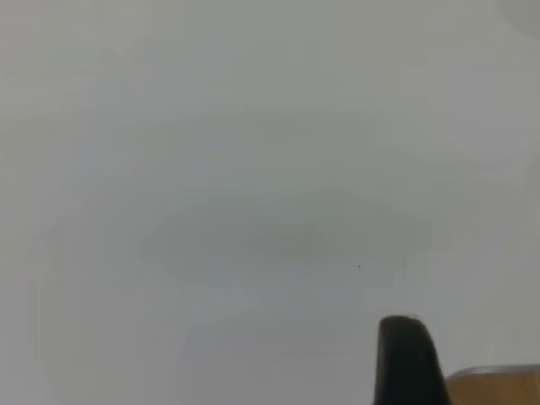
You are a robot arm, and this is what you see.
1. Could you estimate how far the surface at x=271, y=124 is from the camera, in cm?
approximately 53.3 centimetres
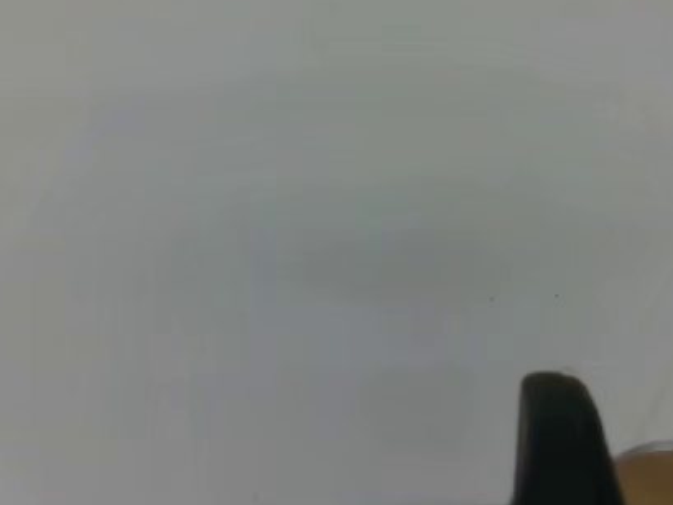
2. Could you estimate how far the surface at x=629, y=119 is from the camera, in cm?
approximately 51.5 centimetres
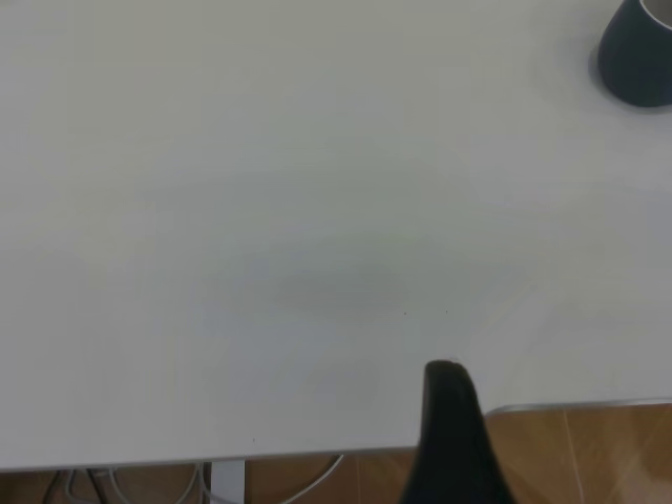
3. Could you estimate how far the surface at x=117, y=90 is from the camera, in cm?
approximately 57.4 centimetres
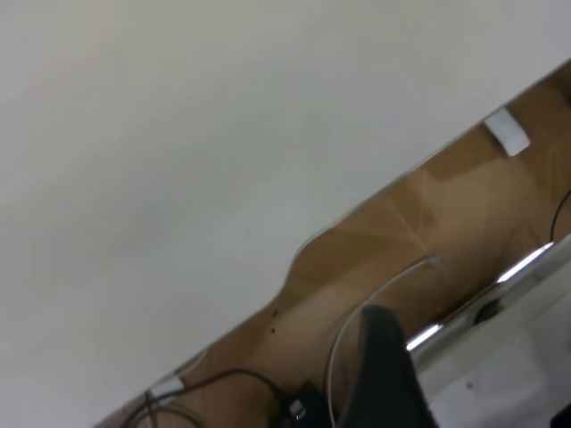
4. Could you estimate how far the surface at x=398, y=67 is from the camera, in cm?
approximately 47.8 centimetres
